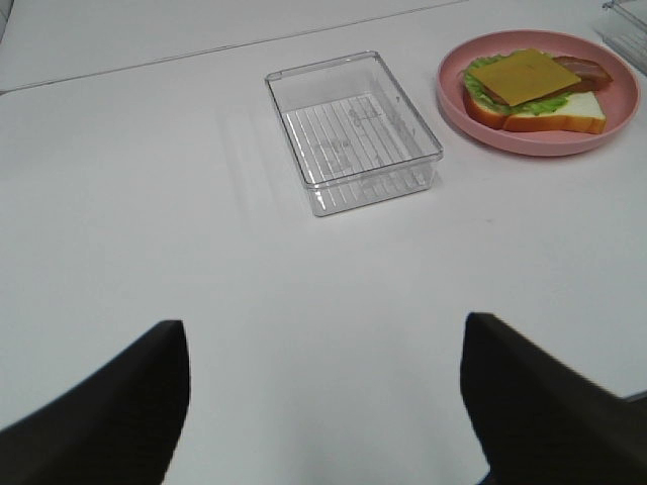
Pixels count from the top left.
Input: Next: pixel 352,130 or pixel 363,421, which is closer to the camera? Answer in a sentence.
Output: Of the two, pixel 352,130 and pixel 363,421, the one nearest the camera is pixel 363,421.
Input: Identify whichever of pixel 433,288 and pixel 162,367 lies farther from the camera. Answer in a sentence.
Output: Of pixel 433,288 and pixel 162,367, the more remote from the camera is pixel 433,288.
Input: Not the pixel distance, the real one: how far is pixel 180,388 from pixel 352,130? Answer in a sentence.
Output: From pixel 180,388 to pixel 352,130 it is 47.2 cm.
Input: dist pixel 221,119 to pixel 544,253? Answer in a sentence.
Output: The distance separating pixel 221,119 and pixel 544,253 is roughly 37.5 cm.
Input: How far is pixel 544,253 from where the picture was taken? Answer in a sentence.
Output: Pixel 544,253 sits 43.5 cm from the camera.
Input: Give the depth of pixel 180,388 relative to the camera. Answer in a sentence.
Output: The camera depth at pixel 180,388 is 11.3 cm.
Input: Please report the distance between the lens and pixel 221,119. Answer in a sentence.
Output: From where the picture was taken, pixel 221,119 is about 58.7 cm away.
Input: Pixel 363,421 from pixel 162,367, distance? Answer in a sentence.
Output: Going straight from pixel 363,421 to pixel 162,367 covers 27.9 cm.
